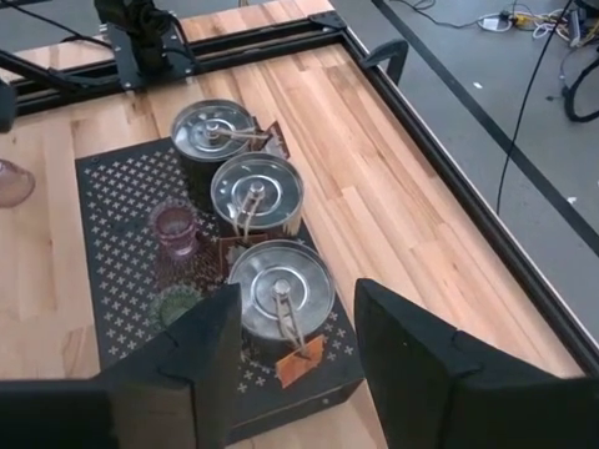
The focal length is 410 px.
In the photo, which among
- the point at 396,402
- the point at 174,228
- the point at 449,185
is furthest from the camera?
the point at 449,185

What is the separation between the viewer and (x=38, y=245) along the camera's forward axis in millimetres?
527

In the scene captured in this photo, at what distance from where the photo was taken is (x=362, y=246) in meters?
0.57

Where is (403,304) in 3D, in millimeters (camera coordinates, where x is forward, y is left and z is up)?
(89, -22, -17)

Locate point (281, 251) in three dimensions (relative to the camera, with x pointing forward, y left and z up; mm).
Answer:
(301, 14, -20)

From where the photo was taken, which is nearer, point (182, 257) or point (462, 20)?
point (182, 257)

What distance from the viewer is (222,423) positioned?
0.08 m

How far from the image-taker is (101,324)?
0.34 meters

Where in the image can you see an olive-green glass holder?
(177, 306)

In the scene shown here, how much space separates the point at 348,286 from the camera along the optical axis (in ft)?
1.75

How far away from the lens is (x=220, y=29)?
0.81 m

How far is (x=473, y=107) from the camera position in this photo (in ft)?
6.59

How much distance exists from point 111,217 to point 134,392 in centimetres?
40.4

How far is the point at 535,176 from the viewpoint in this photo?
70.82 inches

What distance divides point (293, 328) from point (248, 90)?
0.56m

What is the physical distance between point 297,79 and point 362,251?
1.198ft

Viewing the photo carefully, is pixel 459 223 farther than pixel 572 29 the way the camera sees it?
No

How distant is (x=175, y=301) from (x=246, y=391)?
0.310ft
